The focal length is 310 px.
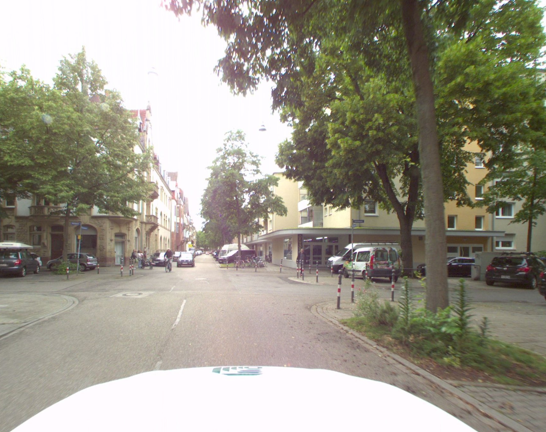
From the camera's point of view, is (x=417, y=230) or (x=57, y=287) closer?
(x=57, y=287)

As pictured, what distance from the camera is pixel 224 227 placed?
2106 inches

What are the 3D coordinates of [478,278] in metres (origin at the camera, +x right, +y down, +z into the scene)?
(11.15, 3.49, 18.39)

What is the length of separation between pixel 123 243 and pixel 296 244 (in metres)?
16.3

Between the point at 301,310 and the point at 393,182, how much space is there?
23290 mm

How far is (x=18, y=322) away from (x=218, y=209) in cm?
2389

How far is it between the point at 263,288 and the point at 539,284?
9.03m

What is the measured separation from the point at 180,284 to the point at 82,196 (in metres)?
11.0

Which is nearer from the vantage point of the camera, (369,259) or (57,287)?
(57,287)

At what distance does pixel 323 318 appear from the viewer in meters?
6.82

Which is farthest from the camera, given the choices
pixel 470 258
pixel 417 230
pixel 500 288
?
pixel 417 230

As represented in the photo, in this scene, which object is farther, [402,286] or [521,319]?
[521,319]

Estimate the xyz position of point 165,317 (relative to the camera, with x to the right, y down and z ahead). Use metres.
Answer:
(-2.41, 2.21, 6.43)

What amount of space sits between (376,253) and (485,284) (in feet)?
17.7

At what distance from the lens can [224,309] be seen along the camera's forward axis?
7.52m

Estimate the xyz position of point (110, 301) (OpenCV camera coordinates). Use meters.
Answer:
(-5.00, 2.55, 8.71)

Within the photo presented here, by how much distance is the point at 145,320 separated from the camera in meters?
6.15

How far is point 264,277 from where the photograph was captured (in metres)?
17.2

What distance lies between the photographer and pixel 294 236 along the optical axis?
28.3 m

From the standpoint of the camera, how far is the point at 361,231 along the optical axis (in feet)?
85.3

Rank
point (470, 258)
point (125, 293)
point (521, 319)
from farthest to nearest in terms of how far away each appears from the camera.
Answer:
point (470, 258)
point (125, 293)
point (521, 319)

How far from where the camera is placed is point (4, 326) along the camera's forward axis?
212 inches

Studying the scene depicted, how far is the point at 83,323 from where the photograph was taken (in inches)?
230
